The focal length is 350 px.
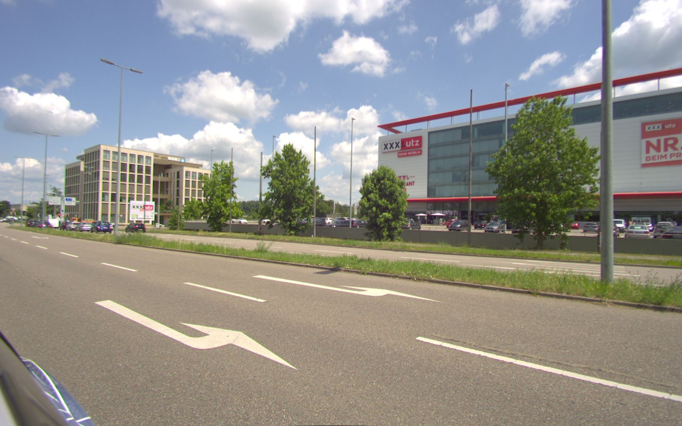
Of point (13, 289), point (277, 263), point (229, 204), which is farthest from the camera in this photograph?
point (229, 204)

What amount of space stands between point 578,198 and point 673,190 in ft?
193

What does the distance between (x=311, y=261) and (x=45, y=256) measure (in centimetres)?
1232

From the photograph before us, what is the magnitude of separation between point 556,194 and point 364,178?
1518 centimetres

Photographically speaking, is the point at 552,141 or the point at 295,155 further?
the point at 295,155

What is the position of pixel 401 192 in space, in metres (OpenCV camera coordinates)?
(5.93, -1.66, 31.99)

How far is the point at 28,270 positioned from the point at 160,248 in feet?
22.5

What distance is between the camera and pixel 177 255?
47.8 feet

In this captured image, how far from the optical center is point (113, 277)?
364 inches

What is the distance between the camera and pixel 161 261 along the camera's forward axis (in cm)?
1269

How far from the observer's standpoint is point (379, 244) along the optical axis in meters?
25.9

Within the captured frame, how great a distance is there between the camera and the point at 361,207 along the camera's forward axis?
33793 mm

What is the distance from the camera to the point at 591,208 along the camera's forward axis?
22.0 meters

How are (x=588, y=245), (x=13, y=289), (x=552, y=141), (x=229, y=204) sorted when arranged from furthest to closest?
(x=229, y=204) → (x=588, y=245) → (x=552, y=141) → (x=13, y=289)

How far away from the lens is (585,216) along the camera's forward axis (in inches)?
876

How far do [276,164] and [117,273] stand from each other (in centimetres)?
3213

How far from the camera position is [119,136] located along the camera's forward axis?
25.0 metres

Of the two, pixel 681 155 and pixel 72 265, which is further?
pixel 681 155

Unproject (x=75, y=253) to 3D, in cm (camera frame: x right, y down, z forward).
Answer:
(-1175, 184, 1602)

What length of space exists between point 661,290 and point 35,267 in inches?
640

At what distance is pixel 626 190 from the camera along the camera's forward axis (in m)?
66.0

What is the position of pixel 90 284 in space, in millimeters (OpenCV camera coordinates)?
(-5741, 1642, 8288)

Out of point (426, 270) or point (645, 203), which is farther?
point (645, 203)
